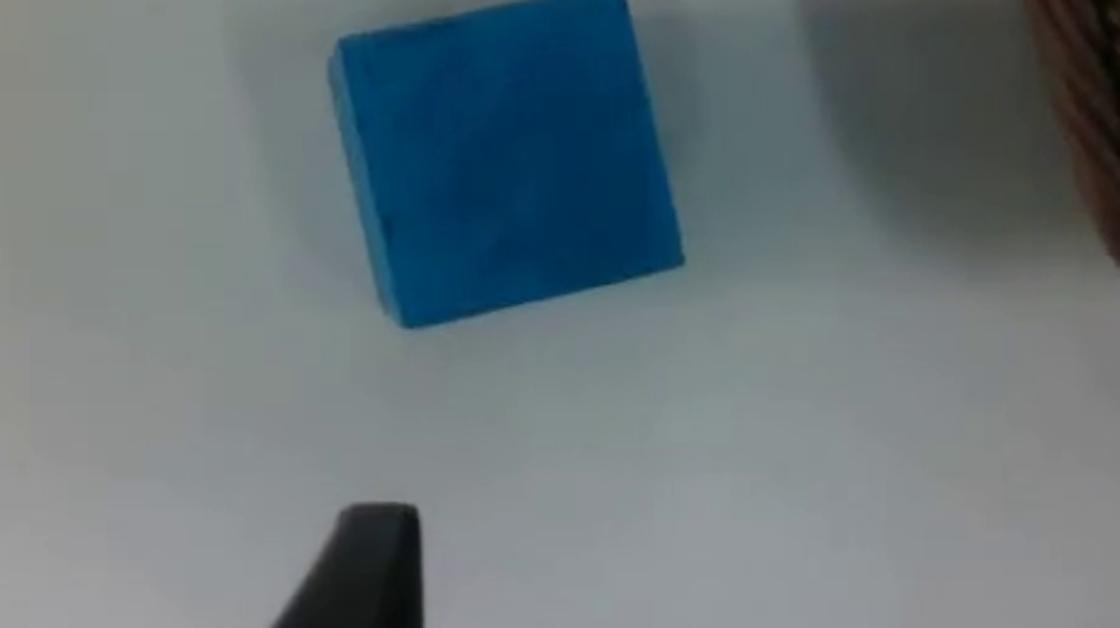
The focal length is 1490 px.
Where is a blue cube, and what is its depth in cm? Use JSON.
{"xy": [507, 152], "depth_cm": 23.9}
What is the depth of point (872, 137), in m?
0.30
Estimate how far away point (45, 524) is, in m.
0.28
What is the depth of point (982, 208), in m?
0.30
